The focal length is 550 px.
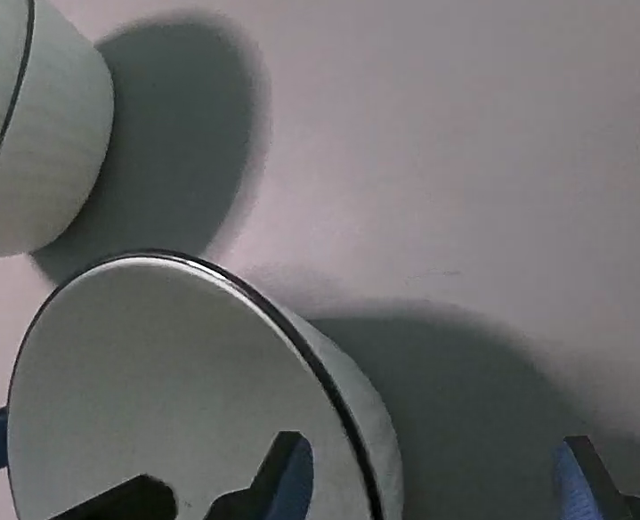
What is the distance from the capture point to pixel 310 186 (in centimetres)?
15.7

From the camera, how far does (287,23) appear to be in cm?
16.4

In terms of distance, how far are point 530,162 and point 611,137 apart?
0.02 m

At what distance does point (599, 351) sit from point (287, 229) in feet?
0.30

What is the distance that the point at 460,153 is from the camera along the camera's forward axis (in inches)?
5.50

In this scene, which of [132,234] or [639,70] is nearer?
[639,70]

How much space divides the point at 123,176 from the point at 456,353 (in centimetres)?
13.2

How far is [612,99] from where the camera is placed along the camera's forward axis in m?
0.12

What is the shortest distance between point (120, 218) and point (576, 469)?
16.5cm

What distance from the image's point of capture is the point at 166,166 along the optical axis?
0.18 m

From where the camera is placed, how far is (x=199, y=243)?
0.17m

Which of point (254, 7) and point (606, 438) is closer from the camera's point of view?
point (606, 438)

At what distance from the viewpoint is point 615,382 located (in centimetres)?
11.7

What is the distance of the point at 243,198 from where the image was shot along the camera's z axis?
0.17 metres

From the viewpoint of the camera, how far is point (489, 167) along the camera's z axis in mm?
136

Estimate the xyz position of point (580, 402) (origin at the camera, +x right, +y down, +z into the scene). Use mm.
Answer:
(63, 35, 120)

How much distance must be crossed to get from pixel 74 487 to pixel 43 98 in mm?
118

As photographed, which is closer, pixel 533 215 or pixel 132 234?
pixel 533 215

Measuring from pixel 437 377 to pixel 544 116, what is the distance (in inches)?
2.90

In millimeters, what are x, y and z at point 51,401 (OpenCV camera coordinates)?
(-79, 37, 140)

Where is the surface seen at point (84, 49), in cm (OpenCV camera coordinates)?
(-9.0, -7.8, 18.0)
